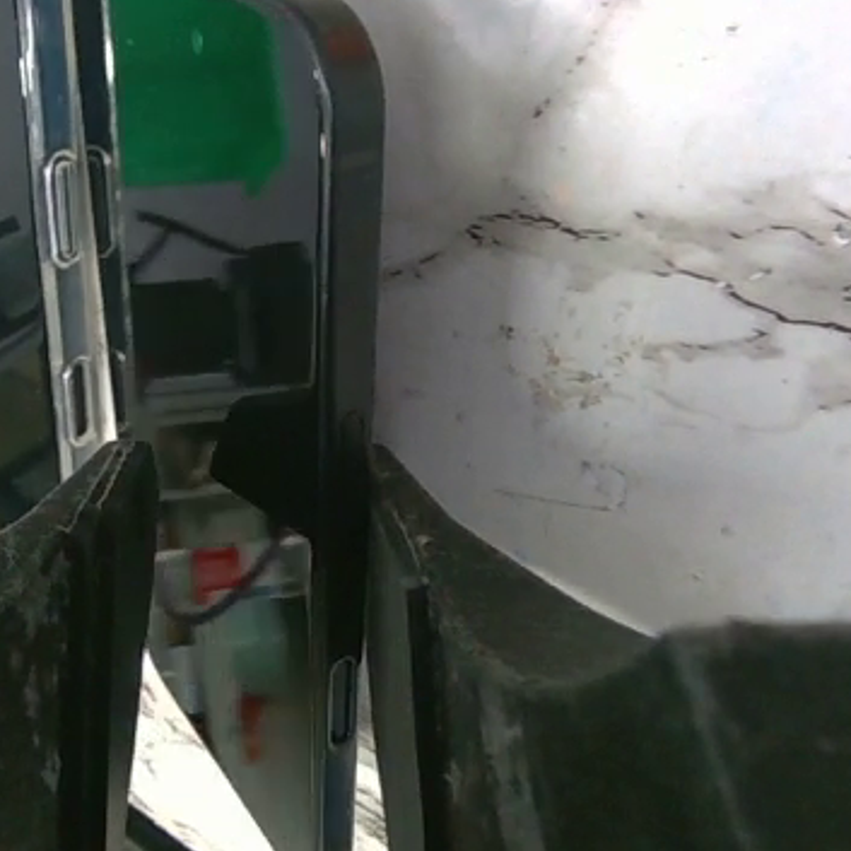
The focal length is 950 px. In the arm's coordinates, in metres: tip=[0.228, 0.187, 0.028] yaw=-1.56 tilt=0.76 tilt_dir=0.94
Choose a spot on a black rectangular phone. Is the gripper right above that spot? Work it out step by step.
Black rectangular phone: pixel (227, 71)
Spot straight below the gripper: (250, 465)
Gap right in the image ≈ 0.000 m
Gap up in the image ≈ 0.061 m
Image right, in the arm's axes = (cos(yaw), sin(yaw)) = (cos(-1.56), sin(-1.56)) = (0.011, -1.000)
Image up, in the arm's axes = (-sin(yaw), cos(yaw)) = (1.000, 0.011)
Move = gap right × image right + gap up × image up = 0.000 × (0.011, -1.000) + 0.061 × (1.000, 0.011) = (0.061, 0.001) m
New position = tip + move = (0.228, 0.187) + (0.061, 0.001) = (0.289, 0.188) m
Distance to move = √(0.061² + 0.001²) = 0.061 m
Lined up (within 0.02 m)? 0.061 ≥ 0.02, so no
